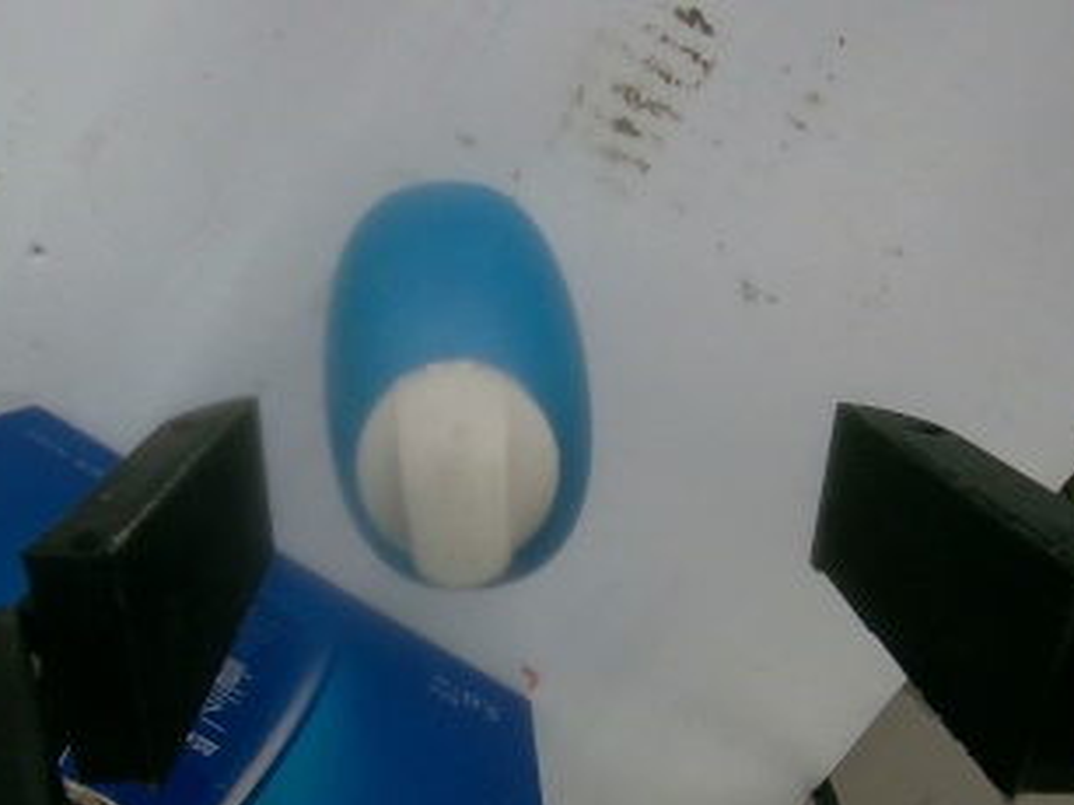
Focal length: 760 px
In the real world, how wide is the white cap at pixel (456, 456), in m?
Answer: 0.032
